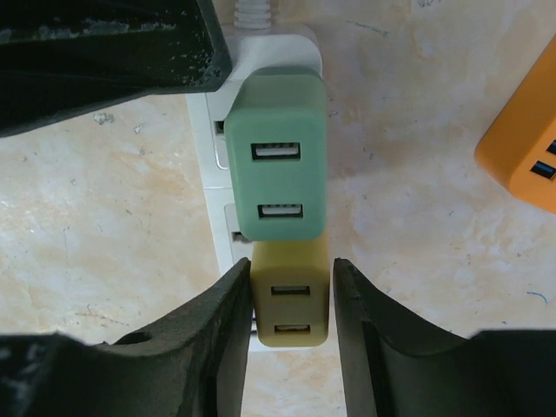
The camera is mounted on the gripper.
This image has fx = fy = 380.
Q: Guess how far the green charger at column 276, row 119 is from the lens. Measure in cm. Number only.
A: 9.1
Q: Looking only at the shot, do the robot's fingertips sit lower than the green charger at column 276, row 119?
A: yes
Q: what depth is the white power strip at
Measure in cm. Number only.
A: 12.3
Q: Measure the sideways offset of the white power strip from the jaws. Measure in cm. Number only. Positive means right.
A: -0.4
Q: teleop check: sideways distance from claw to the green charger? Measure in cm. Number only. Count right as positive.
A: -0.3
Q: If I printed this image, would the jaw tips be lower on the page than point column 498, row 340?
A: no
